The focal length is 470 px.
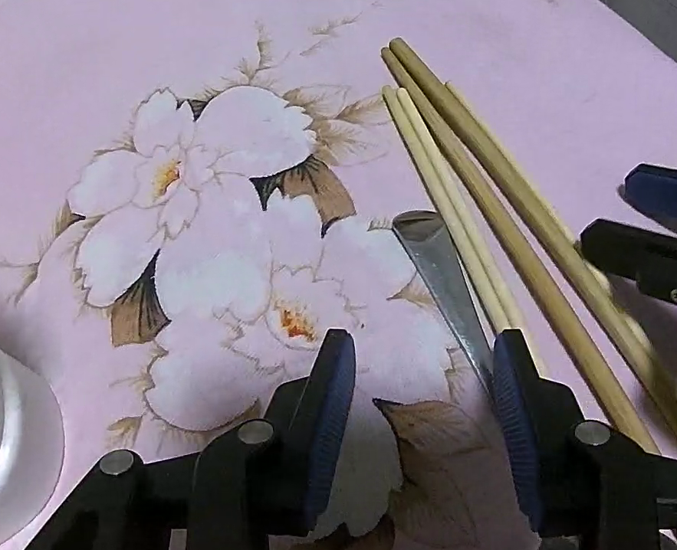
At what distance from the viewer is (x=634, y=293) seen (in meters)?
0.138

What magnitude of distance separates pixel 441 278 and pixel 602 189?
0.254 feet

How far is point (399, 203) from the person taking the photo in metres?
0.161

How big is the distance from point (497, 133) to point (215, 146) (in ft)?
0.364

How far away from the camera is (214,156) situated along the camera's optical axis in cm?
16.7

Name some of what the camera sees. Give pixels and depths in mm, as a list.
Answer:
- metal spoon (444, 279): 147 mm
- pink flowered tablecloth (185, 13): 219 mm

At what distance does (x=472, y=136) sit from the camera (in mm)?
170

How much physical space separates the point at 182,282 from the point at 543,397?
0.352 feet

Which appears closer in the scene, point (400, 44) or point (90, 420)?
point (90, 420)

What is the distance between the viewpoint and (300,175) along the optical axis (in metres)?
0.165

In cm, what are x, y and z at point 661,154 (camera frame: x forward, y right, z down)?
(16.8, 14.2, -5.2)

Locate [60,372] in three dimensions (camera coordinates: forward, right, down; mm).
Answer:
(129, -89, 33)

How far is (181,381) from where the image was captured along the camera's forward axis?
12.6 cm

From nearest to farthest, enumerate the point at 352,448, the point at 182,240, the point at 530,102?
the point at 352,448
the point at 182,240
the point at 530,102

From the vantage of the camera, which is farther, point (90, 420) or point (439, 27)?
point (439, 27)

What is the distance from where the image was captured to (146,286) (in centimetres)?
14.2

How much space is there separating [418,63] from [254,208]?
0.331 feet

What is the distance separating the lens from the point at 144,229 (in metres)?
0.152
